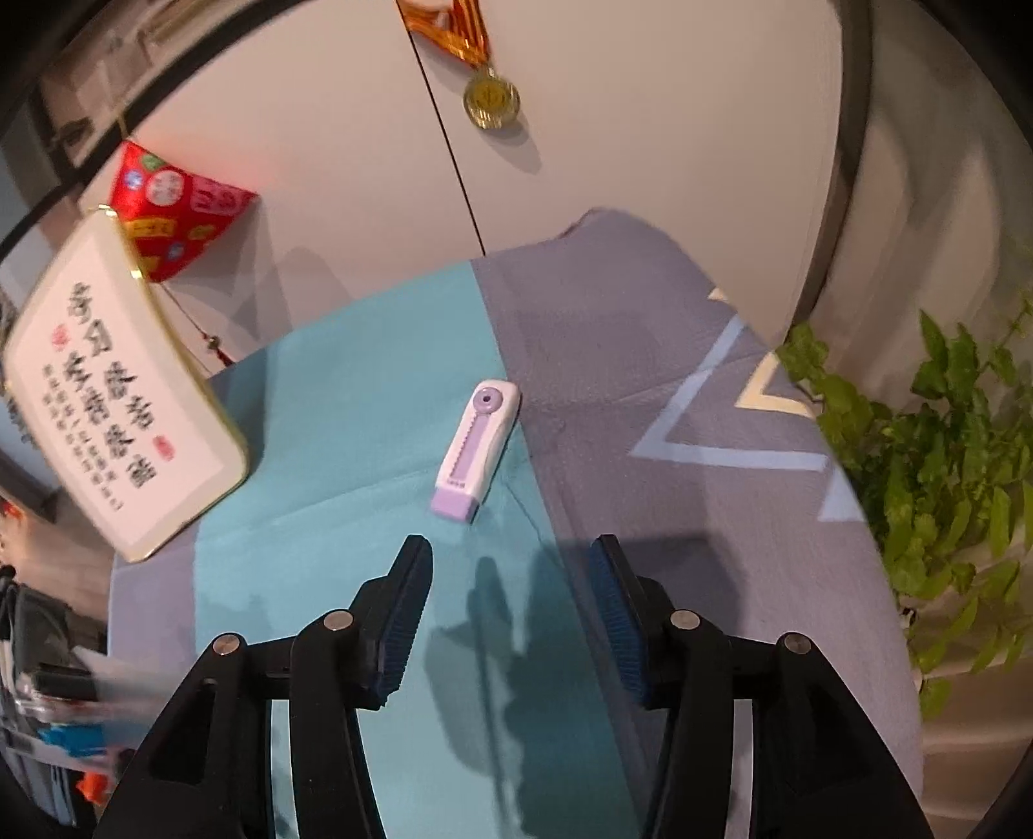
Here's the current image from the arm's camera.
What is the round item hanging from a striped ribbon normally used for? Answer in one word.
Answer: Award
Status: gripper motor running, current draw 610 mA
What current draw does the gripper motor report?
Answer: The gripper motor reports a current draw of 610 mA.
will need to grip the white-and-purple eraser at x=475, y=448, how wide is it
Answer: The white-and-purple eraser at x=475, y=448: about 2.6 centimeters.
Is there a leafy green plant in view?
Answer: Yes, there is a leafy green plant on the right side.
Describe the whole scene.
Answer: A black two-fingered gripper reaches over a cloth-covered surface in teal and grayish purple, where a small stick-shaped item lies. A framed panel of Chinese writing stands on the left and green foliage is on the right. Behind the surface are pale panels with a few decorations hanging on them.
